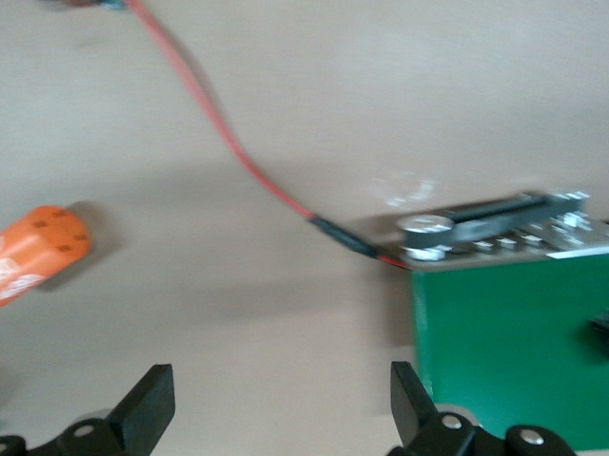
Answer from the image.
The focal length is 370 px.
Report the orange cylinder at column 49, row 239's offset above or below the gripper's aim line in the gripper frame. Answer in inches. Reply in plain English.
The up/down move of the end effector in its own frame that lines it up with the orange cylinder at column 49, row 239 is 1.9 in up.
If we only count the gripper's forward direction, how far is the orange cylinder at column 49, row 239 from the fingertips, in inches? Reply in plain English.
Along the gripper's pointing direction, the orange cylinder at column 49, row 239 lies ahead of the fingertips by 3.7 in.
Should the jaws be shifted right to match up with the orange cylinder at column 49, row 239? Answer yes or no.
no
